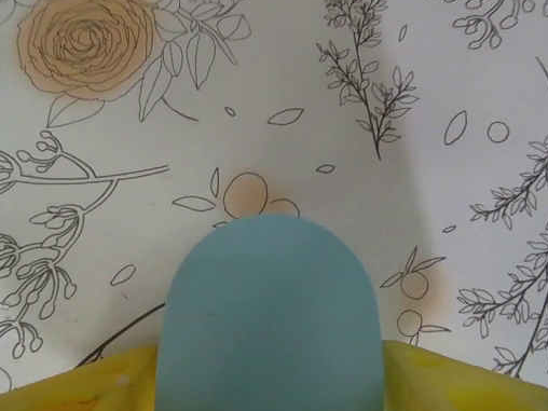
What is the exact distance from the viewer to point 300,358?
0.07 meters

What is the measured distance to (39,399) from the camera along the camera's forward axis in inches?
2.56

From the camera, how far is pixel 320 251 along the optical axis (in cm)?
7.8

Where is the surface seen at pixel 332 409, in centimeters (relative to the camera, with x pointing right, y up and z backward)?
(1.0, -3.4, -7.0)

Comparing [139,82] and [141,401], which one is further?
[139,82]

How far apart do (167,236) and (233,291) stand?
0.03m

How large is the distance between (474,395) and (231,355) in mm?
40

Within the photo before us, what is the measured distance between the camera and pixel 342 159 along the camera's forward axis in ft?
0.36

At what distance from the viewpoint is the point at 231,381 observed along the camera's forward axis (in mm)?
70

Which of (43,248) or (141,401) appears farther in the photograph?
(43,248)

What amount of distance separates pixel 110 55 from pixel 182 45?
0.067 ft

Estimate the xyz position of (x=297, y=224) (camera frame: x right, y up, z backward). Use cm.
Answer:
(0.4, -0.4, -7.9)

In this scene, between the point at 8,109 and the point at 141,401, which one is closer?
the point at 141,401

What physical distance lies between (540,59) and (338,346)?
0.335ft

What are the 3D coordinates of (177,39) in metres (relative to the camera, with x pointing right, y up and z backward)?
(-0.027, 0.047, -0.118)

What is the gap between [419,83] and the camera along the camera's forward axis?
0.12m

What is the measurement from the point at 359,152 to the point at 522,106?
0.155ft

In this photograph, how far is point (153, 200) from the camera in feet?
0.35

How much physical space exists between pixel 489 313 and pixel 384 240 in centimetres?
3.0

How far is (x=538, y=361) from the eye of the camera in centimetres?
9.8

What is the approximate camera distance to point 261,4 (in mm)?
121
